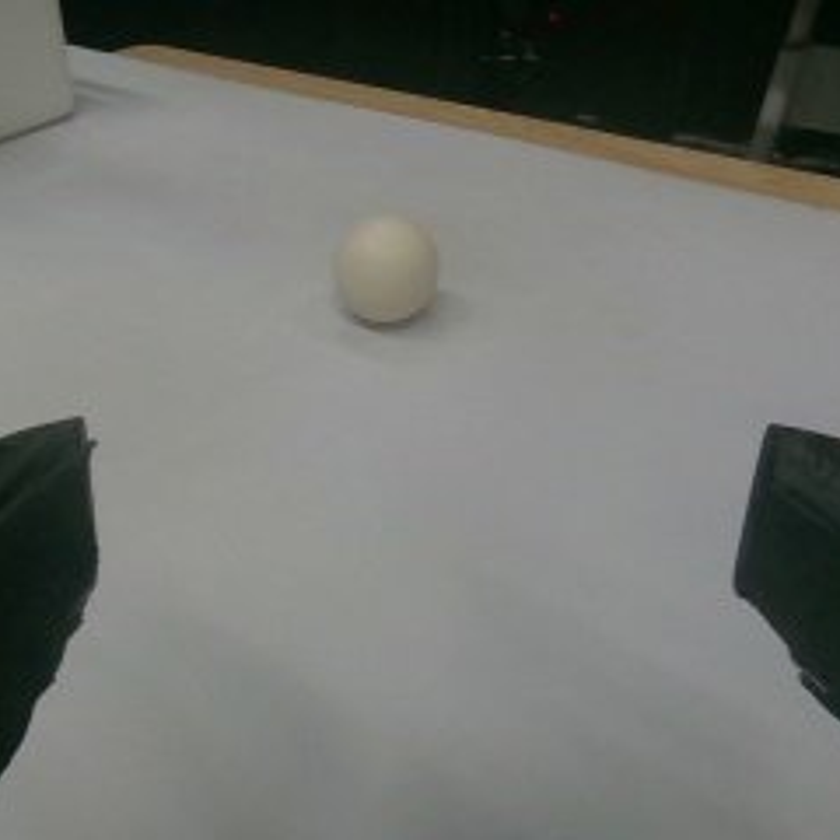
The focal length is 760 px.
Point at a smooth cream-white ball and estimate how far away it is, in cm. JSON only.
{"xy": [386, 253], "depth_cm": 27.0}
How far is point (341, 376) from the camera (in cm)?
27.1
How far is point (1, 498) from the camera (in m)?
0.070
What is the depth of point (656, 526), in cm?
21.2
